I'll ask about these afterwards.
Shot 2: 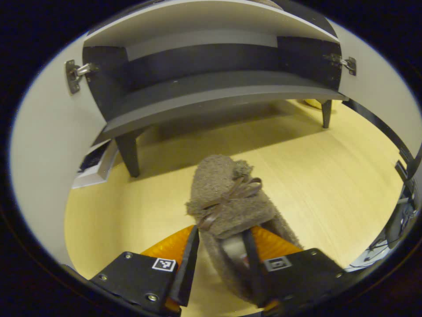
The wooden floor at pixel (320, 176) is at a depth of 17.6 cm.
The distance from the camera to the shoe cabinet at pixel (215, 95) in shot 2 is 15.4 cm.
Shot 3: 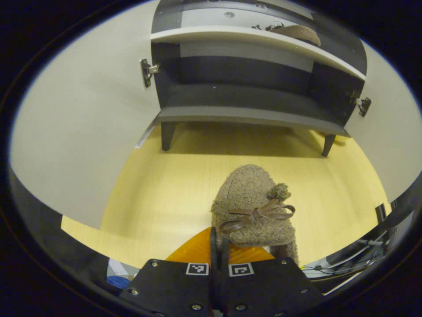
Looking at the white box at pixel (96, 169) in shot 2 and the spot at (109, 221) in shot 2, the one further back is the white box at pixel (96, 169) in shot 2.
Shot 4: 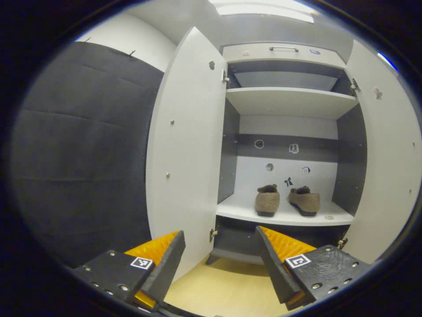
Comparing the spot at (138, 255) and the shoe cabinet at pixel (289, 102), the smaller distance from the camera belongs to the spot at (138, 255).
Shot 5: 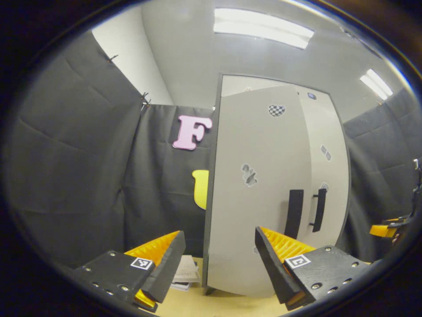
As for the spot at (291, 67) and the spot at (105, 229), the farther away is the spot at (291, 67).
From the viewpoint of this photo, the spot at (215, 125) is 47.7 cm away.
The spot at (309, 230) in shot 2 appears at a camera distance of 12.3 cm.
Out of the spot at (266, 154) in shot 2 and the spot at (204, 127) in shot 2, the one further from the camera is the spot at (204, 127) in shot 2.
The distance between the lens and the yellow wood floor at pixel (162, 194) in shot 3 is 19.2 cm.
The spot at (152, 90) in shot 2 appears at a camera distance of 22.8 cm.
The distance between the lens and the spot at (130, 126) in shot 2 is 13.9 cm.
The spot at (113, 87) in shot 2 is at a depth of 18.7 cm.
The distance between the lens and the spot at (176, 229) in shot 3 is 15.5 cm.
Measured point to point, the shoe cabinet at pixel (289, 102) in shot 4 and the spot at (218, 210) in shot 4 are 53.4 cm apart.
